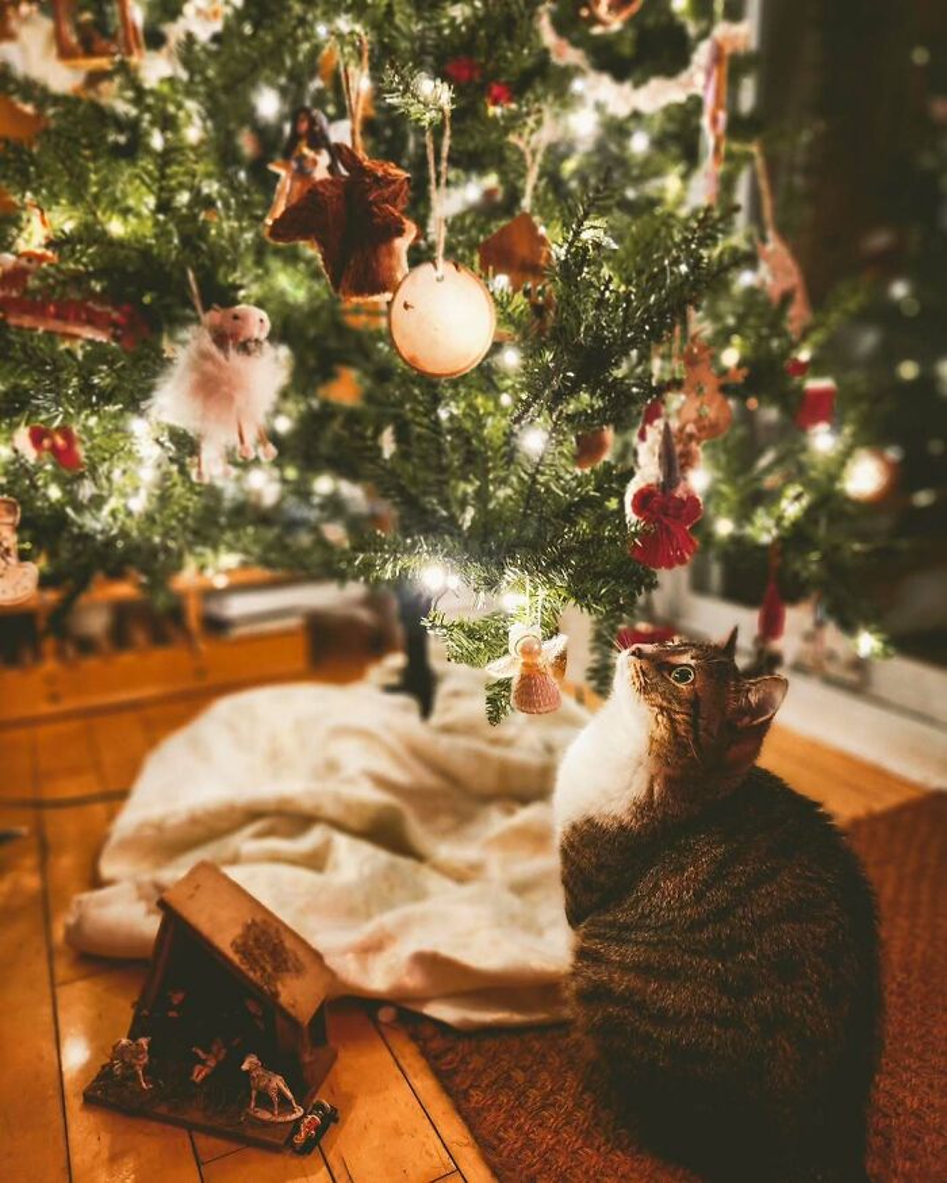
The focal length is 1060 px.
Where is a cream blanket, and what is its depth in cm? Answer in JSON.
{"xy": [363, 842], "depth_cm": 96.4}
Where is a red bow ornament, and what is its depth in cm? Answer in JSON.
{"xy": [664, 526], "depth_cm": 66.4}
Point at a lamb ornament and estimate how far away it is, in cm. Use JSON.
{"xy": [223, 387], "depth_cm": 71.2}
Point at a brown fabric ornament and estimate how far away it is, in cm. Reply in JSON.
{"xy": [355, 225], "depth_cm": 65.4}
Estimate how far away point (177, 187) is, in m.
0.74
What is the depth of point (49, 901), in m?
0.98
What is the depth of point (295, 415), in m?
0.95
